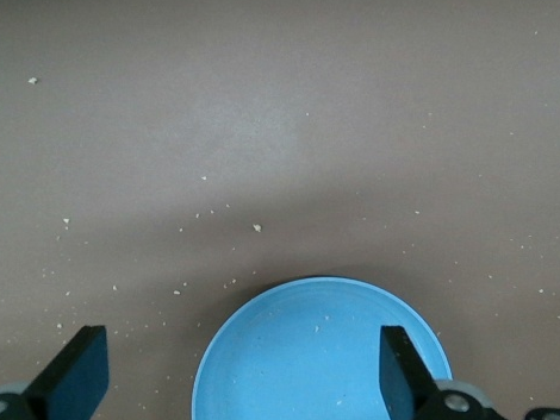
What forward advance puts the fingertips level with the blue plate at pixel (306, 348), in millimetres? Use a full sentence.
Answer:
Only counting the approach direction, the blue plate at pixel (306, 348) is forward of the fingertip plane by 190 millimetres.
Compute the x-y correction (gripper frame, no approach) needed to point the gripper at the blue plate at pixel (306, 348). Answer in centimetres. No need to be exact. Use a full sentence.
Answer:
It's 4 centimetres to the right and 10 centimetres down in the gripper's frame.
